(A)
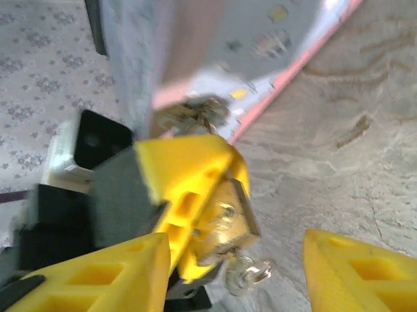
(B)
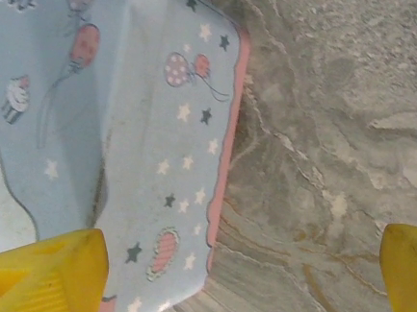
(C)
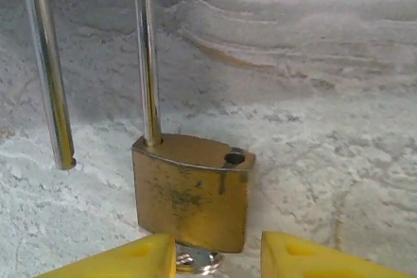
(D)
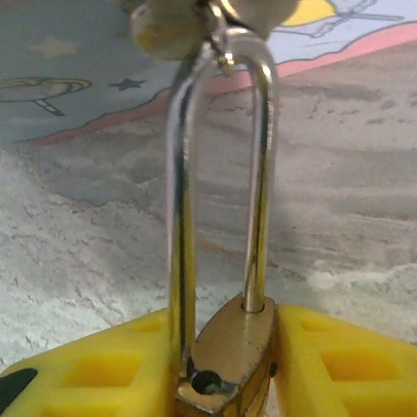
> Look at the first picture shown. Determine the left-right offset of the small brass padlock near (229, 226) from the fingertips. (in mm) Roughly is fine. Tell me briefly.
About 3 mm to the left.
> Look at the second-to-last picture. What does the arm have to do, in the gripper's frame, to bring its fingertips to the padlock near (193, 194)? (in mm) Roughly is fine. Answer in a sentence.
The padlock near (193, 194) is 5 mm to the left, 18 mm up and 1 mm forward.
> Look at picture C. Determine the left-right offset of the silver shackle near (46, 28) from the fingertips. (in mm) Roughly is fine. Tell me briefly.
Approximately 31 mm to the left.
